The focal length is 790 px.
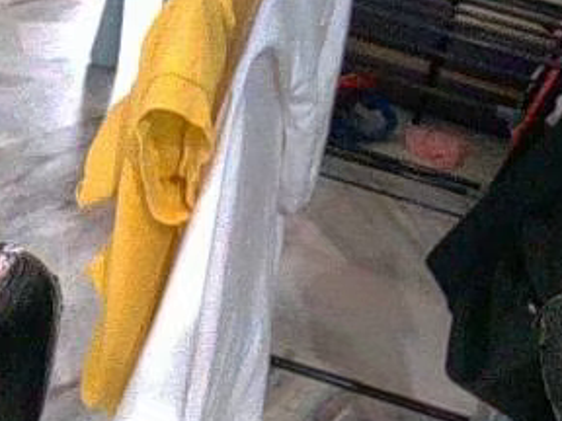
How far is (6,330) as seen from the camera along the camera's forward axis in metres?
0.078

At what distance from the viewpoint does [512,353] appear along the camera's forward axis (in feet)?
2.116

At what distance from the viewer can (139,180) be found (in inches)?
18.27

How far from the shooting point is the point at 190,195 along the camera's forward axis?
1.503 feet

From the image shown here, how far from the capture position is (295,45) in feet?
1.710

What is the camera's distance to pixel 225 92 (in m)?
0.476

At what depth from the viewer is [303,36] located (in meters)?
0.529

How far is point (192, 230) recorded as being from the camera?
45.4 centimetres

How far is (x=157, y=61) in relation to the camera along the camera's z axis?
462mm
